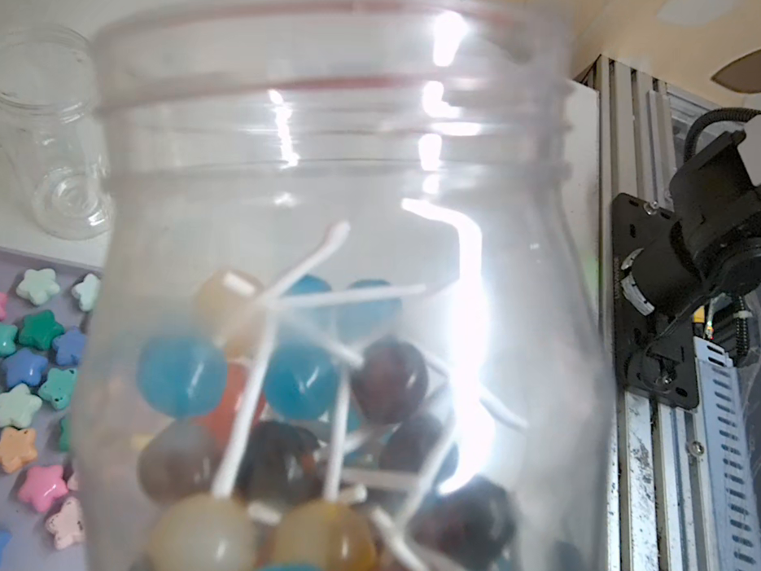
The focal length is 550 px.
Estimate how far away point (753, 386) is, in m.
0.47
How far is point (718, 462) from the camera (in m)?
0.43
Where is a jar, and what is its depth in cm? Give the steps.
Location: (31, 67)
Endpoints: (28, 26), (59, 236)
Size in pixels = sqrt((59 - 28)^2 + (236 - 26)^2) = 212 px
Actual size: about 12.8 cm
Depth = focal length * actual size / size in pixels = 550 * 12.8 / 212 = 33.2 cm
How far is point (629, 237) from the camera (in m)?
0.51
